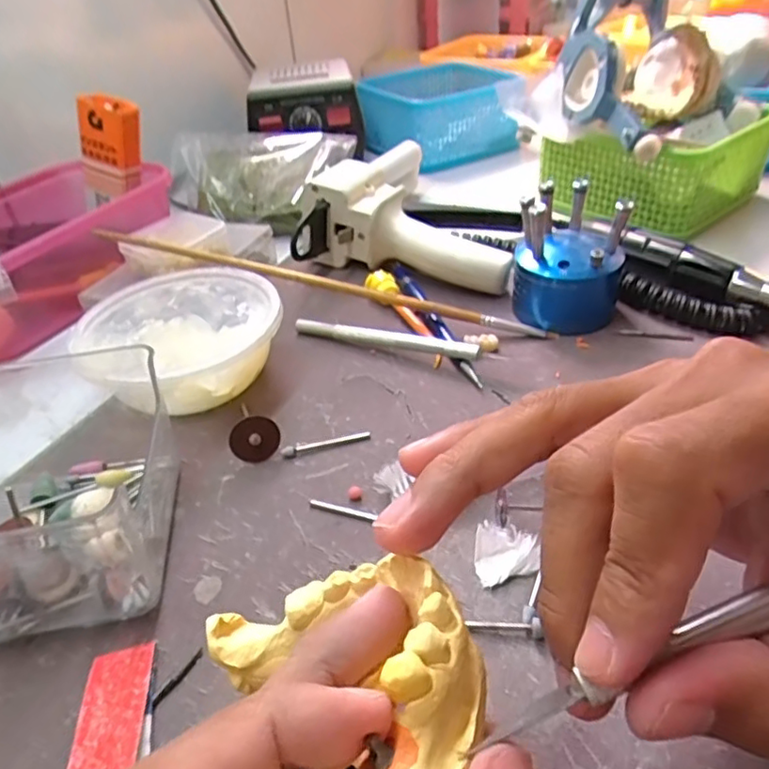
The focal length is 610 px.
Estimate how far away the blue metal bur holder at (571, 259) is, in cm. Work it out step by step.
Edge pixels: (578, 178), (577, 335)
Actual size: about 8.9 cm
Apparent size = sqrt((578 - 577)^2 + (335 - 178)^2) = 157 px
Depth = focal length * actual size / apparent size = 610 * 8.9 / 157 = 34.6 cm
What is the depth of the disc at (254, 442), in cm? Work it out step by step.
Edge pixels: (228, 440), (280, 439)
Actual size: about 2.4 cm
Apparent size = sqrt((280 - 228)^2 + (440 - 439)^2) = 52 px
Depth = focal length * actual size / apparent size = 610 * 2.4 / 52 = 28.2 cm
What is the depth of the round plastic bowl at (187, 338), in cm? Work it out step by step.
Edge pixels: (69, 342), (272, 340)
Actual size: about 10.8 cm
Apparent size = sqrt((272 - 69)^2 + (342 - 340)^2) = 203 px
Depth = focal length * actual size / apparent size = 610 * 10.8 / 203 = 32.5 cm
